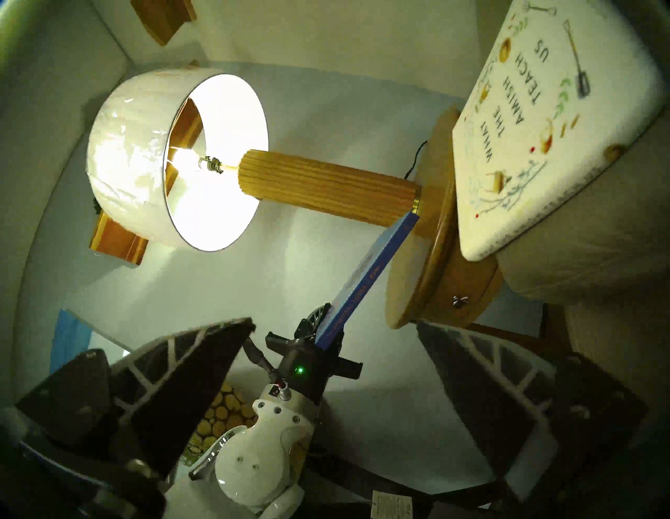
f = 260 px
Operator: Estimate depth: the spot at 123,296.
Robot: 0.935 m
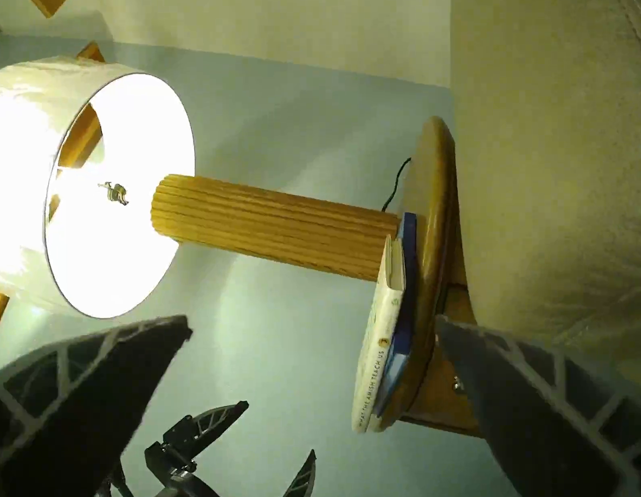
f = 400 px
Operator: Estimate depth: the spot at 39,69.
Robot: 0.563 m
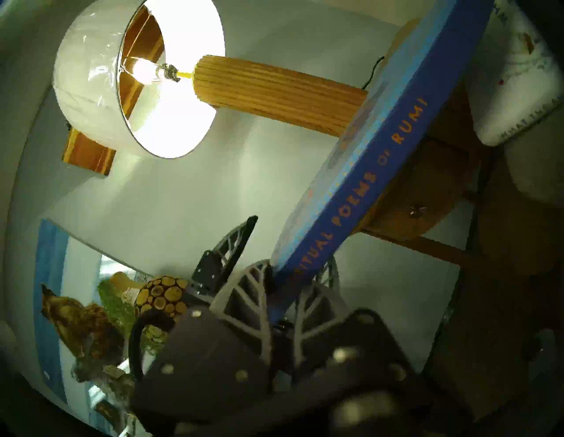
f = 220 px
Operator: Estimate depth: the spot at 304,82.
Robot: 0.444 m
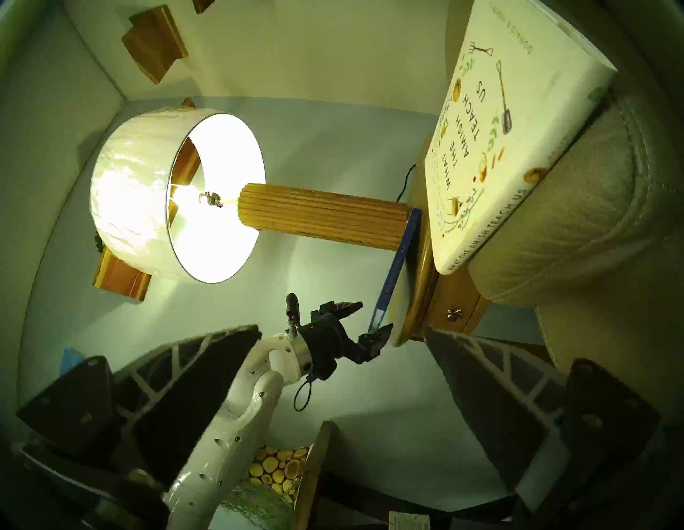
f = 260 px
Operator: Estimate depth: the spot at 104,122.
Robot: 1.334 m
